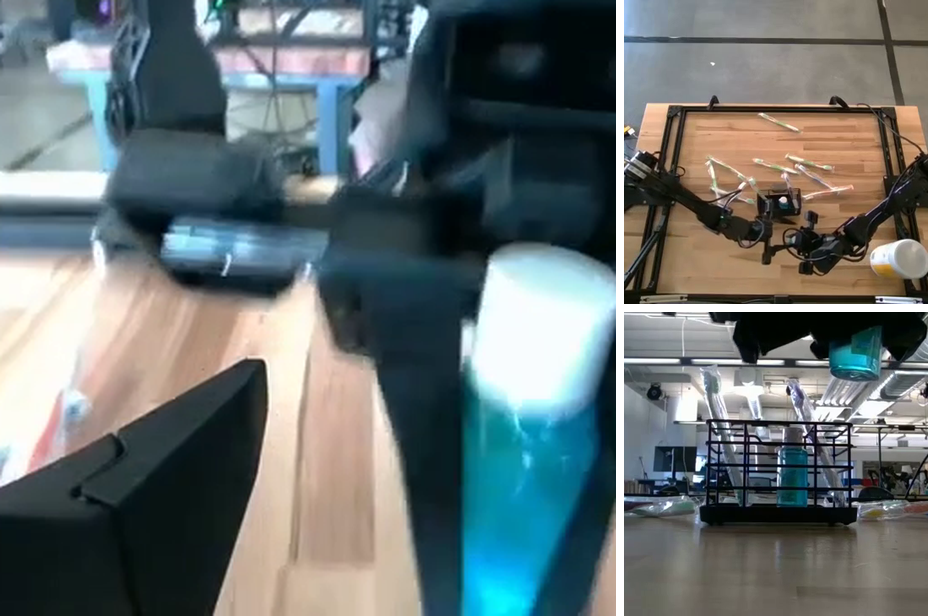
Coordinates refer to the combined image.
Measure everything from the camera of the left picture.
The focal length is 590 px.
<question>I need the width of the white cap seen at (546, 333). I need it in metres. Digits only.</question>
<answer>0.023</answer>
